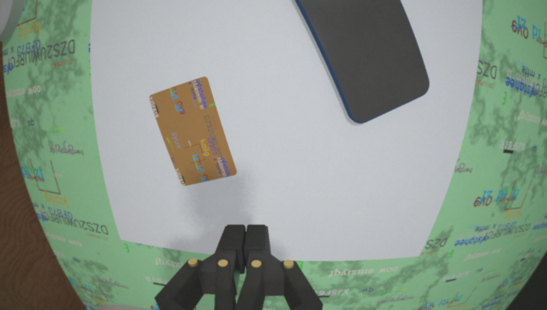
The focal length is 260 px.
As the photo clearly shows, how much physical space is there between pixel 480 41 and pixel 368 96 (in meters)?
0.135

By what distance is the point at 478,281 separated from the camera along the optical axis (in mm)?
295

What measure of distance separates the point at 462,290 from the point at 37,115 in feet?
2.078

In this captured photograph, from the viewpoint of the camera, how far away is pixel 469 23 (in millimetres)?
164

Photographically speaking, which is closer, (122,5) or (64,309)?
(122,5)

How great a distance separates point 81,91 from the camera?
0.622 ft

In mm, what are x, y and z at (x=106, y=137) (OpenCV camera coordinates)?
(-157, -17, 206)

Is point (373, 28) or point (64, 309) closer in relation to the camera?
point (373, 28)

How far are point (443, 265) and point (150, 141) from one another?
1.234 ft

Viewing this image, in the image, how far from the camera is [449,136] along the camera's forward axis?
0.204 meters

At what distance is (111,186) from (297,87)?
0.205 m

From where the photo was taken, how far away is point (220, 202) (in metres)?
0.229

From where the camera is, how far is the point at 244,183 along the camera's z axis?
0.727 ft

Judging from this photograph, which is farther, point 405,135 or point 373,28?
point 405,135

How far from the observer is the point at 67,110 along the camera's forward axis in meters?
0.196

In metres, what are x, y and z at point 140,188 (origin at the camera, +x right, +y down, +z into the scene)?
(-0.129, 0.032, 0.225)

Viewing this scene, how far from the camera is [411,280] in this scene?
27.8 centimetres
